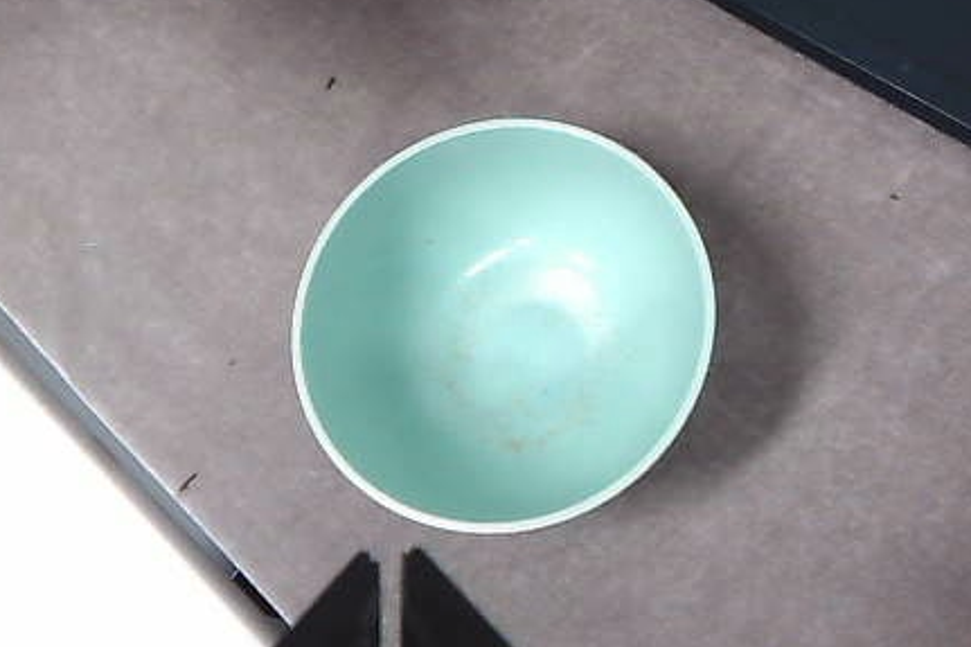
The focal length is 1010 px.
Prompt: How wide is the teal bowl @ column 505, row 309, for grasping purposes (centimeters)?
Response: About 11.7 centimeters.

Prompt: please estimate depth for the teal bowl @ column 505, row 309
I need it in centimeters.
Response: About 33.7 centimeters.

